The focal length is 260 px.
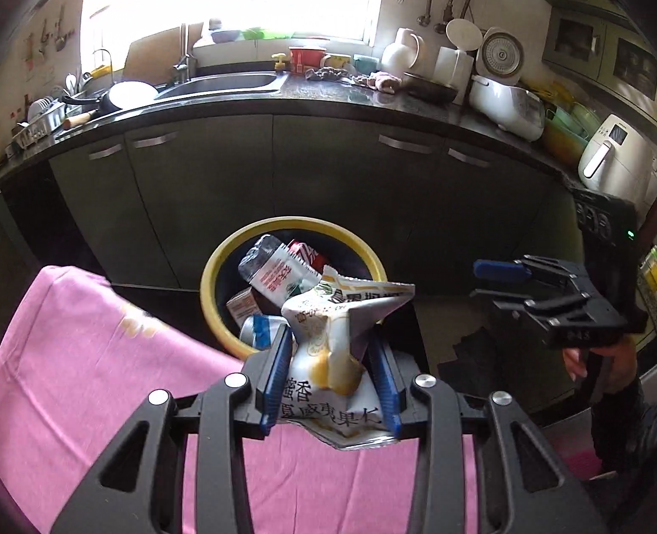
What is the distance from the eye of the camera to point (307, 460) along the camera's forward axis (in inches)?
5.85

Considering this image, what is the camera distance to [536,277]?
0.192 metres

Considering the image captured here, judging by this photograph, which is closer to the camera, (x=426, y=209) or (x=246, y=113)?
(x=246, y=113)

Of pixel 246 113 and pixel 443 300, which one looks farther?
pixel 443 300

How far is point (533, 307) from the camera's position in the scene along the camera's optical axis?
0.459 ft

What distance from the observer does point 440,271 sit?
0.925 m

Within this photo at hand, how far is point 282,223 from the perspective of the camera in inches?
15.23

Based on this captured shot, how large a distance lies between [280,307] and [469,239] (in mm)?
736

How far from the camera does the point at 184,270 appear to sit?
0.863 meters

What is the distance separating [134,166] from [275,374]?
0.740 metres

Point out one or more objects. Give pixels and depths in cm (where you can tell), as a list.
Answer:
- steel sink (223, 81): 71.7 cm
- trash bin (218, 261): 32.0 cm
- table (79, 372)
- glossy black countertop (375, 100): 52.1 cm

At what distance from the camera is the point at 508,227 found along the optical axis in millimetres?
749

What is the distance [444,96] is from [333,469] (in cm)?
92.6

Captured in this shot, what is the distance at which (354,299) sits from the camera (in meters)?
0.110

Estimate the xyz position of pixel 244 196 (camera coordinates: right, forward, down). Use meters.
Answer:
(-0.220, 0.643, -0.186)

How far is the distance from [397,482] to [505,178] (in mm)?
778

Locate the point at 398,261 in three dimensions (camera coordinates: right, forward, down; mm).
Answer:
(238, 871, -18)

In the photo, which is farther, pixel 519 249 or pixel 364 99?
pixel 519 249
